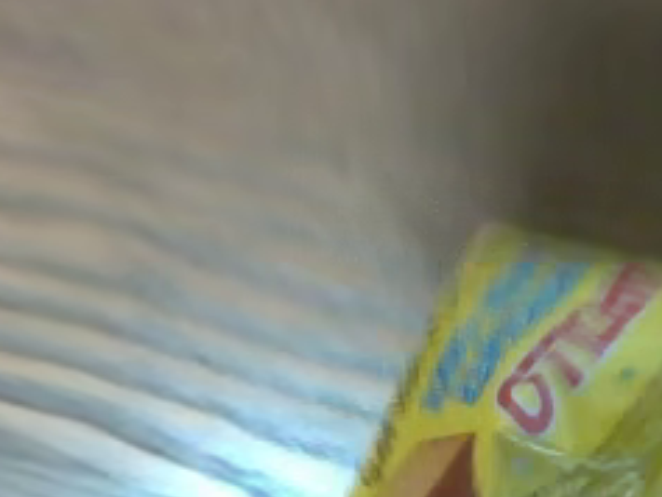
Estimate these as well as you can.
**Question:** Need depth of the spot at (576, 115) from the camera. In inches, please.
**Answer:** 7.7 inches.

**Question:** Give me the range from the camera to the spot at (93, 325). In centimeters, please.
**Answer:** 21.2 centimeters.

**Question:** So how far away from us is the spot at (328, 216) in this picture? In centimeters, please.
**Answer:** 20.3 centimeters.

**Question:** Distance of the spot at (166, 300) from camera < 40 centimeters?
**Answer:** Yes.

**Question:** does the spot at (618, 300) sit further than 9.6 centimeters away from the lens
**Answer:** Yes.

